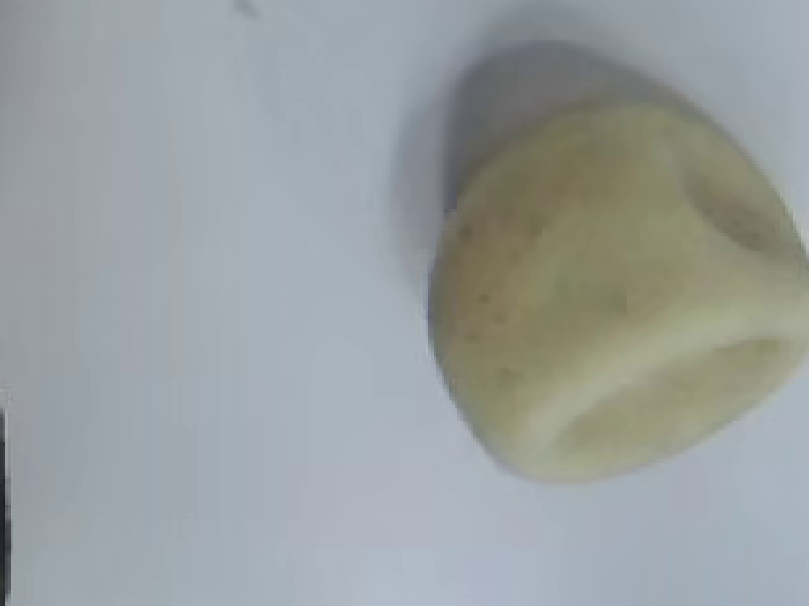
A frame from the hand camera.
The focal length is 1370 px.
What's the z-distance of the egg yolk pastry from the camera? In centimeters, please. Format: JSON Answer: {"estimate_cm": 19.9}
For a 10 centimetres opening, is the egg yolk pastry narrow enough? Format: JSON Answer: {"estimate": true}
